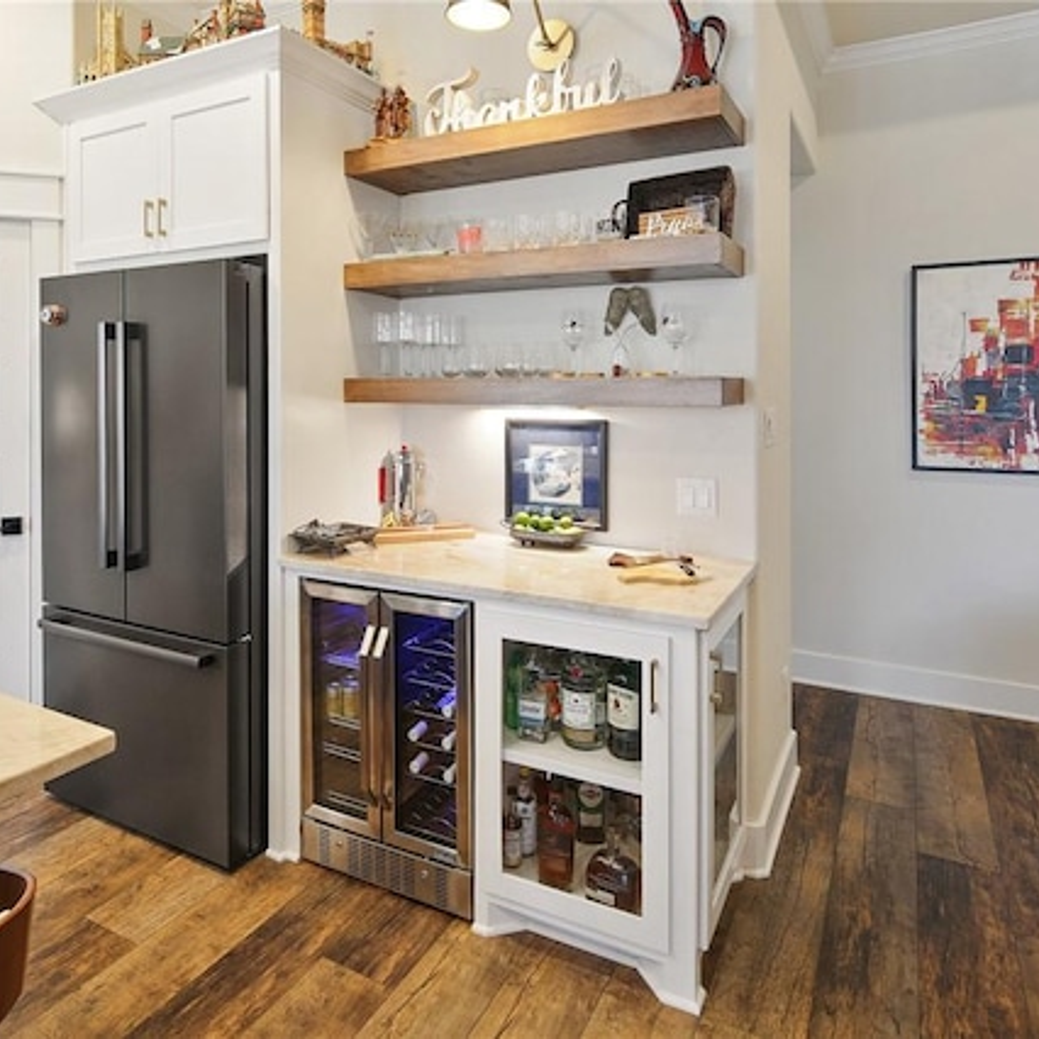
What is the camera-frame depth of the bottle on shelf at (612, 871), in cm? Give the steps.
Opposite edges: (613, 829), (613, 908)
True span across the view ≈ 20.1 cm
Span in pixels = 908 − 829 = 79 px
Focal length ≈ 850 px
Depth = focal length × true span ÷ span in pixels = 850 × 20.1 ÷ 79 = 216.3 cm
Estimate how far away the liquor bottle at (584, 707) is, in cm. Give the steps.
Opposite edges: (581, 654), (581, 749)
True span across the view ≈ 25.2 cm
Span in pixels = 749 − 654 = 95 px
Depth = focal length × true span ÷ span in pixels = 850 × 25.2 ÷ 95 = 225.5 cm
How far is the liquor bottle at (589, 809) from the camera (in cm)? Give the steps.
Opposite edges: (591, 783), (590, 844)
True span across the view ≈ 16.6 cm
Span in pixels = √((591 − 590)² + (844 − 783)²) = 61 px
Depth = focal length × true span ÷ span in pixels = 850 × 16.6 ÷ 61 = 231.3 cm
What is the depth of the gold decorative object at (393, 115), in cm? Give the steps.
Opposite edges: (394, 85), (394, 139)
True span across the view ≈ 18.7 cm
Span in pixels = 139 − 85 = 54 px
Depth = focal length × true span ÷ span in pixels = 850 × 18.7 ÷ 54 = 294.4 cm
